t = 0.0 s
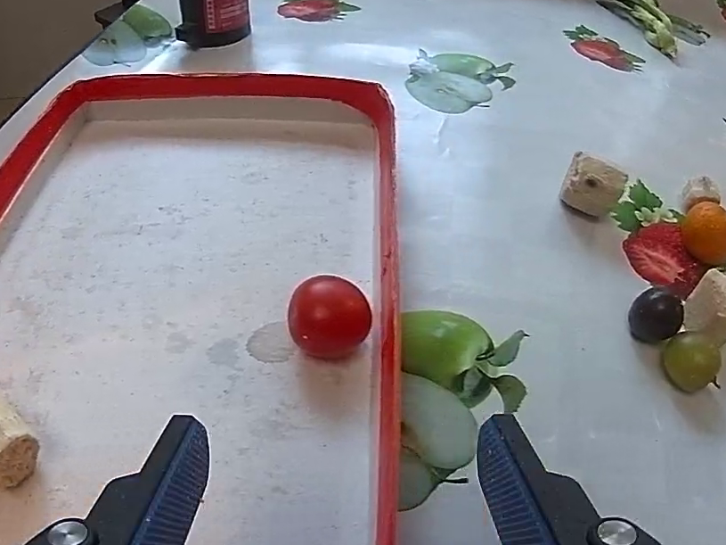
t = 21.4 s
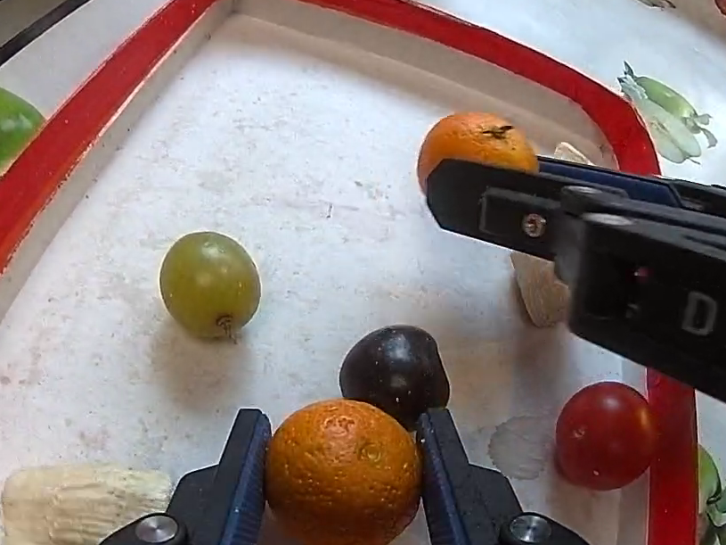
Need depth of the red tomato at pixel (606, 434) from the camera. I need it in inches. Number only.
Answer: 5.2
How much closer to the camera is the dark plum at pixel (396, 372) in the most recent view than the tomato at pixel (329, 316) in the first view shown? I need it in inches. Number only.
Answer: 2.9
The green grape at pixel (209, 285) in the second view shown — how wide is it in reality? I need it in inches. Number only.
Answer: 1.1
